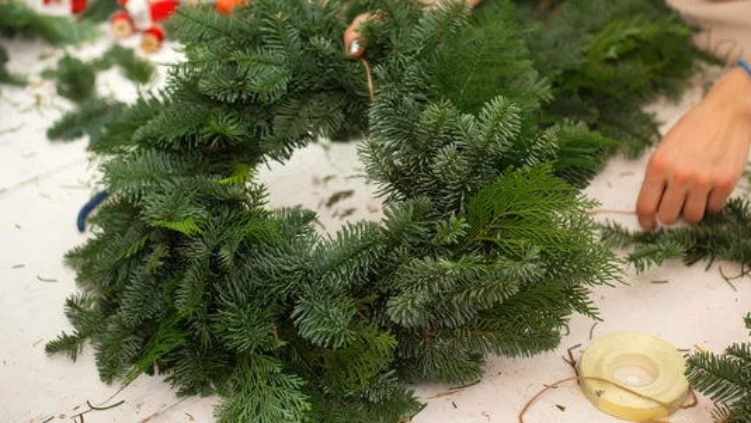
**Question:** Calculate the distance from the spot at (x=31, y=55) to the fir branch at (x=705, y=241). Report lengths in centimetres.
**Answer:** 78.8 cm.

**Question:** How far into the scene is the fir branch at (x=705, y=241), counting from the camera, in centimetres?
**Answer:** 101.7 cm.

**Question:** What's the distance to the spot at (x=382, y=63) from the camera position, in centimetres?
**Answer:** 100.2 cm.

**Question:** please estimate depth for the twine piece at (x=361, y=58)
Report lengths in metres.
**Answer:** 1.011 m.

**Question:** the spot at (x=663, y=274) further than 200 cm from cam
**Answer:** No.

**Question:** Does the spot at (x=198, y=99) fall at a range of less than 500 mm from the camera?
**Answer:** No.

